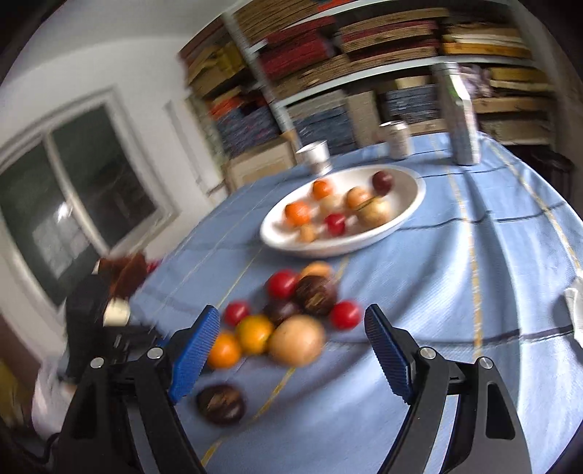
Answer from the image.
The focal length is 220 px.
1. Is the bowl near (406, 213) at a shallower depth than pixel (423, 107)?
Yes
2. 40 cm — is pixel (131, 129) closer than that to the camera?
No
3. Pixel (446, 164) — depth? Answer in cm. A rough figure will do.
35
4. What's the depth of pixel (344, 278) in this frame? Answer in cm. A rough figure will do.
24
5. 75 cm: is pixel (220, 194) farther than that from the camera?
Yes
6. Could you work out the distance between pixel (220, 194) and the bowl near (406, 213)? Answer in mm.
1684
